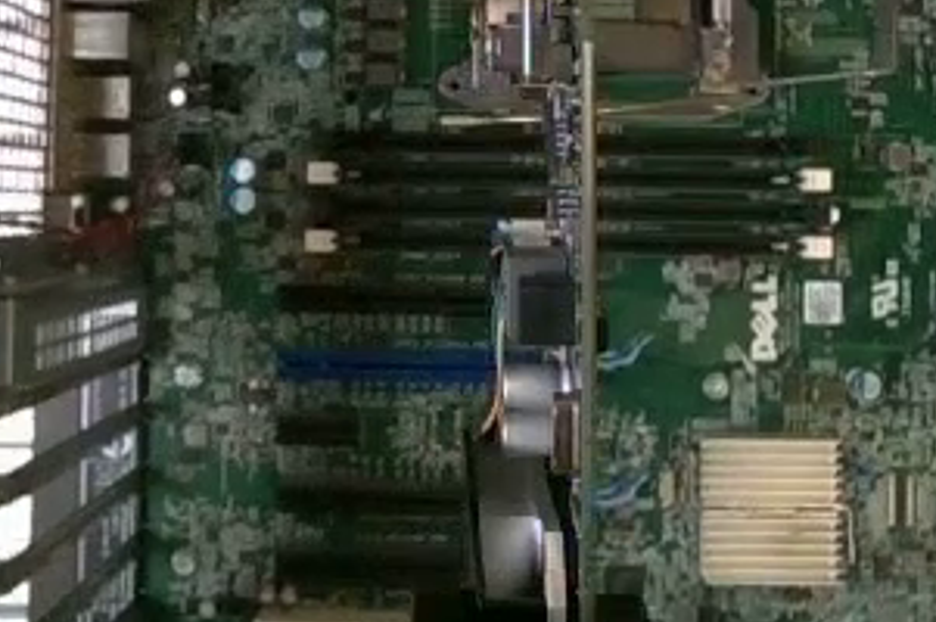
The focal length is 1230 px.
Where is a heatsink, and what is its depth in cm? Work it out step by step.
Pixel: (788, 511)
Edge pixels: (772, 436), (772, 589)
Size in the image = 589 − 436 = 153 px
Actual size ≈ 4.5 cm
Distance from the camera = focal length × actual size / size in the image = 1230 × 4.5 / 153 = 36.2 cm
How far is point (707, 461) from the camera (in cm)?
37.0
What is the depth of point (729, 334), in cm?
37.8
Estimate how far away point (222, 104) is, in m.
0.386
